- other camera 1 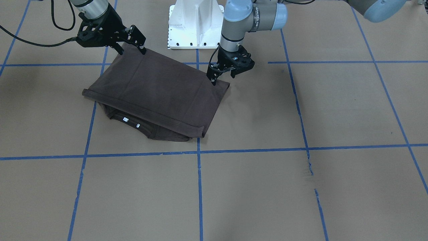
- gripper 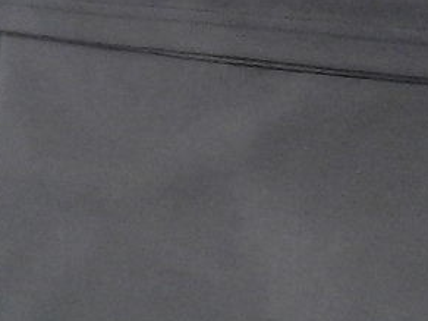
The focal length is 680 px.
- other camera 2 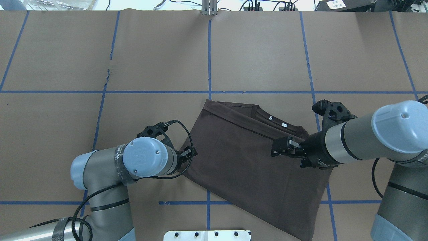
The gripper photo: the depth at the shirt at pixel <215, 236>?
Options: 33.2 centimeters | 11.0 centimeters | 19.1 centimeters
33.2 centimeters
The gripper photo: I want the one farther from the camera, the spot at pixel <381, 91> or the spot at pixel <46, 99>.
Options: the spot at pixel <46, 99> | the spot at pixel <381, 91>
the spot at pixel <46, 99>
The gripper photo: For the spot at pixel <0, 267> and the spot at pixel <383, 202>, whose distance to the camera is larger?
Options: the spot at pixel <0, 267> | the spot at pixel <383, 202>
the spot at pixel <0, 267>
